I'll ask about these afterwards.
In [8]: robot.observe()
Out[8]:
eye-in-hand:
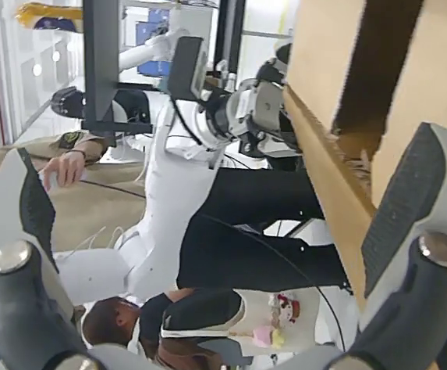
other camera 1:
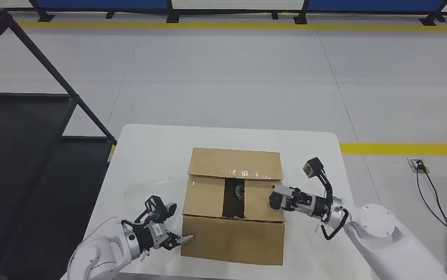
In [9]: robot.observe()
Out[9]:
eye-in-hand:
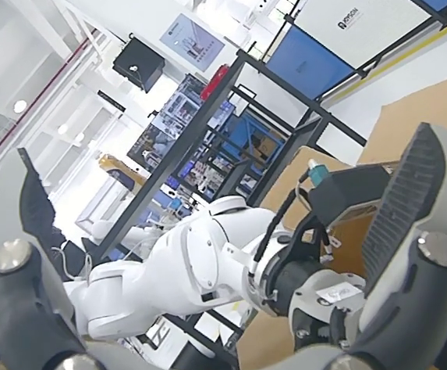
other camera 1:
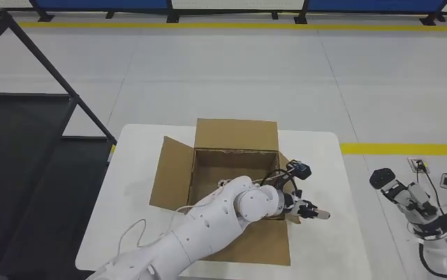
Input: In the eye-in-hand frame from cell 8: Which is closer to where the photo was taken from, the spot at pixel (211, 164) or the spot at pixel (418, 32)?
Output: The spot at pixel (418, 32).
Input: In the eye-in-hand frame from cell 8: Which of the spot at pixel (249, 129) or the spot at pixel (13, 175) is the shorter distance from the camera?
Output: The spot at pixel (13, 175).
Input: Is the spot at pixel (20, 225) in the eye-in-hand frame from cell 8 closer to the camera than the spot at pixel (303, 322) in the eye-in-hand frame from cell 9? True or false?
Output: True.
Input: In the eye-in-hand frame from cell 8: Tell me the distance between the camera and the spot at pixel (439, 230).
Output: About 8.0 cm.
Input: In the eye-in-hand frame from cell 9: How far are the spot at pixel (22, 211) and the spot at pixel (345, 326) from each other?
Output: About 25.8 cm.
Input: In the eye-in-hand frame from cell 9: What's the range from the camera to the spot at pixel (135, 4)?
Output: About 397.5 cm.
